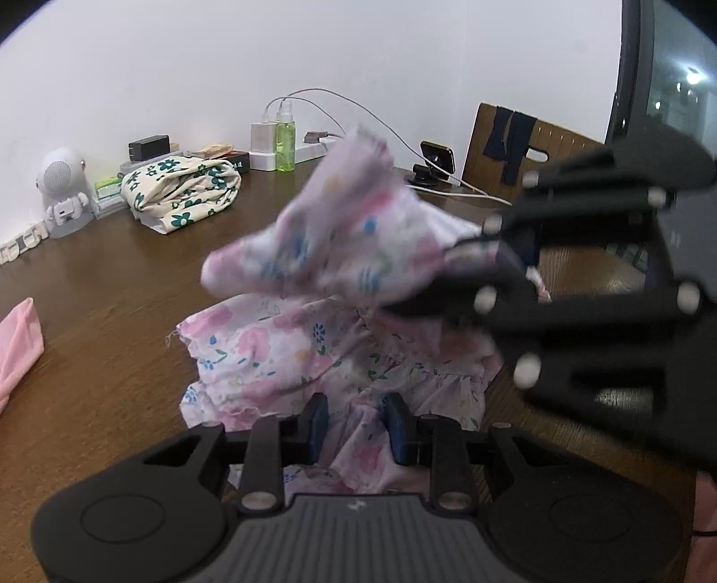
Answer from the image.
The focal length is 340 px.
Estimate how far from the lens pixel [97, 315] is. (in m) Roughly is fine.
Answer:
approximately 0.22 meters
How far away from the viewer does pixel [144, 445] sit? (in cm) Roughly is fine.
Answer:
approximately 14 centimeters
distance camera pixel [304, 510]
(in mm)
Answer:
approximately 57 millimeters
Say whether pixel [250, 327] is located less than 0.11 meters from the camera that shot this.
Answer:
no
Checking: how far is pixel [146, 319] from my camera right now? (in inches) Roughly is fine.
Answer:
approximately 9 inches
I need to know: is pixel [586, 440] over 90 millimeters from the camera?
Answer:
yes
